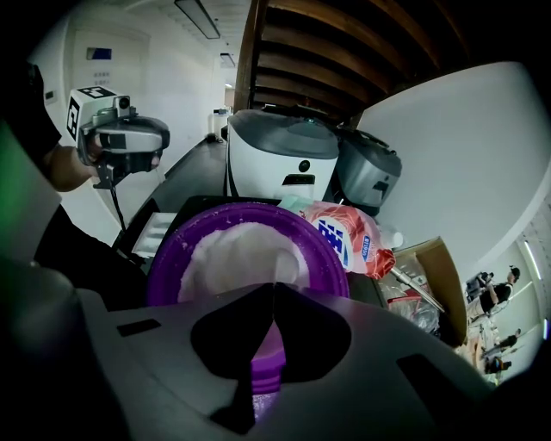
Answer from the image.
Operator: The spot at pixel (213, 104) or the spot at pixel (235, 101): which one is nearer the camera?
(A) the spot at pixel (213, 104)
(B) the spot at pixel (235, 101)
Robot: B
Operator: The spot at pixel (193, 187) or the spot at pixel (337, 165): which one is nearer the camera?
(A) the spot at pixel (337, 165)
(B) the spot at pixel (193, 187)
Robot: A
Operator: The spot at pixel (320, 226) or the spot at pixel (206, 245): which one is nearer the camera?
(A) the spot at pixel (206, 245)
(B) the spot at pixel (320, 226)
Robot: A
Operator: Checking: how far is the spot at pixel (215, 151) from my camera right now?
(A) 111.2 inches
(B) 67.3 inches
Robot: A
